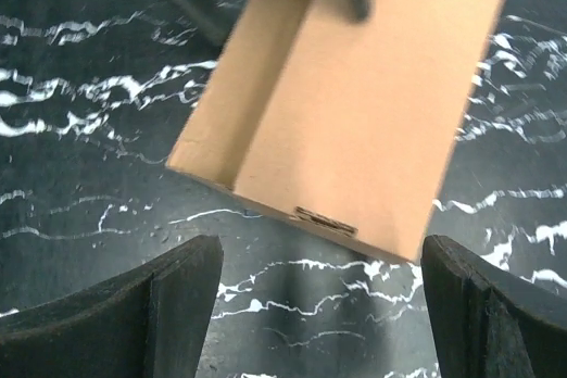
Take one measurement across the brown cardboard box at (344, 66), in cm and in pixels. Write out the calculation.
True span ≈ 13.0 cm
Edges: (233, 30), (465, 107)
Span in pixels = √((465 - 233)² + (107 - 30)²) = 244 px
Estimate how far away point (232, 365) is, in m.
0.233
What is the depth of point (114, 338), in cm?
7.8
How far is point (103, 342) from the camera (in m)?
0.074
